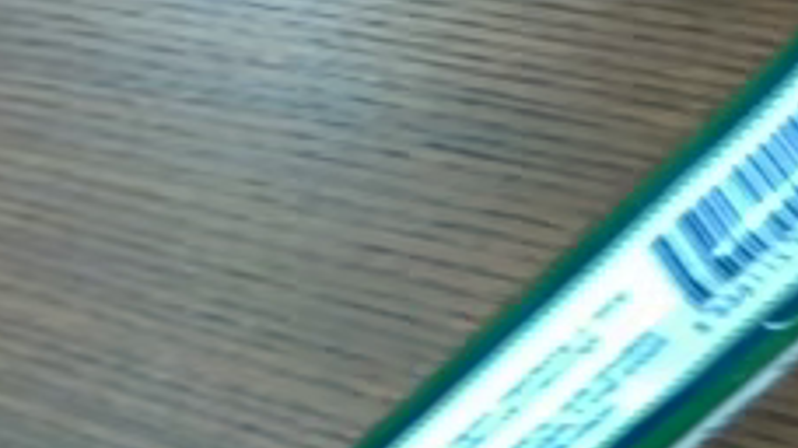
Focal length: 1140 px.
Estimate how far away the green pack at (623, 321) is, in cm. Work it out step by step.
True size ≈ 2.4 cm
Edge pixels: (565, 259), (718, 422)
Size in pixels = sqrt((718 - 565)^2 + (422 - 259)^2) = 224 px
Depth = focal length * true size / size in pixels = 1140 * 2.4 / 224 = 12.2 cm
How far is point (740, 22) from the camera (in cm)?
14.5
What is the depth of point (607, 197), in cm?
15.6
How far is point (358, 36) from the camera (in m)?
0.164
